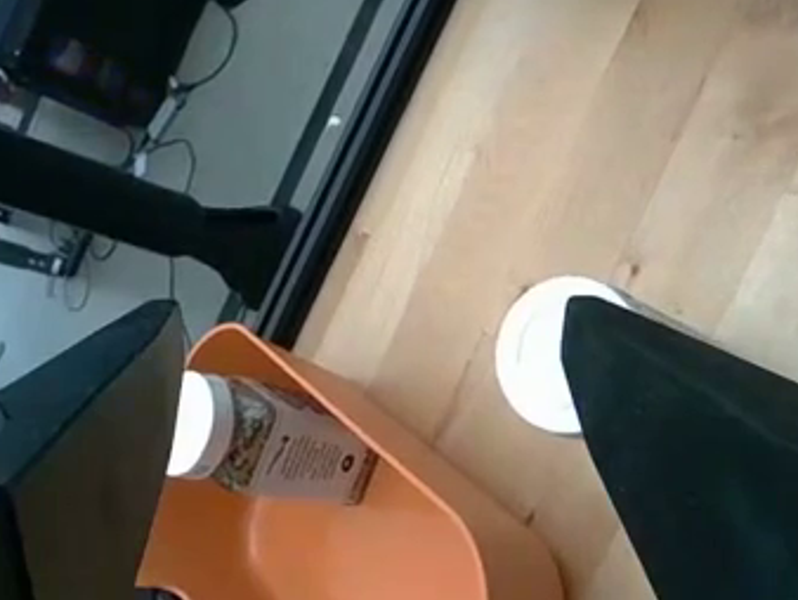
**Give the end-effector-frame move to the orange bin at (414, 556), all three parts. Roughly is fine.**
45 millimetres to the right / 216 millimetres down / 178 millimetres forward.

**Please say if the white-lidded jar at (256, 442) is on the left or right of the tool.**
Left.

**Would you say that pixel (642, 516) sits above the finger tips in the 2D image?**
No.

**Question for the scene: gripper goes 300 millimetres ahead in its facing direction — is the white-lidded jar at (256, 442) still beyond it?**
No.

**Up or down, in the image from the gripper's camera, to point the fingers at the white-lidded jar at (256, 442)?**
Down.

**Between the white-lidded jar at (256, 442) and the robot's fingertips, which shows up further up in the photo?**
The robot's fingertips.

